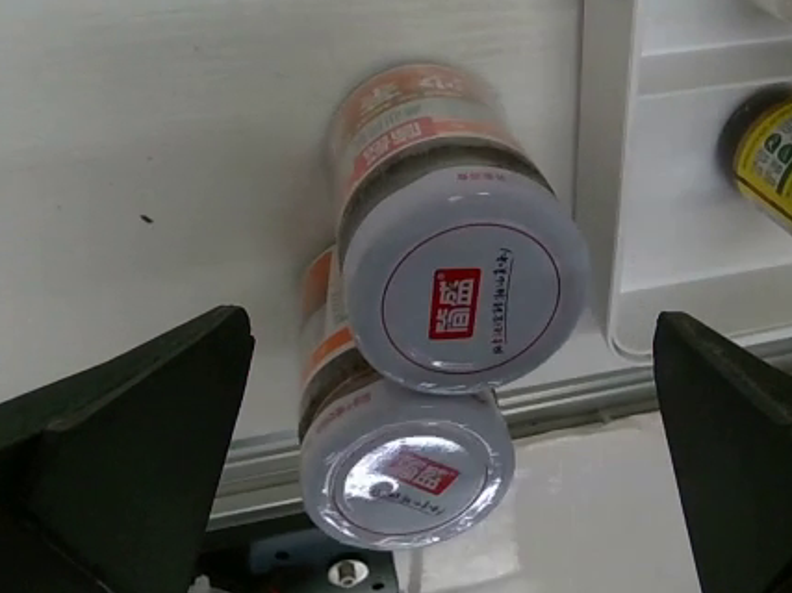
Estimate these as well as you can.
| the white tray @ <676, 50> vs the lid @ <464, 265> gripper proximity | The lid. |
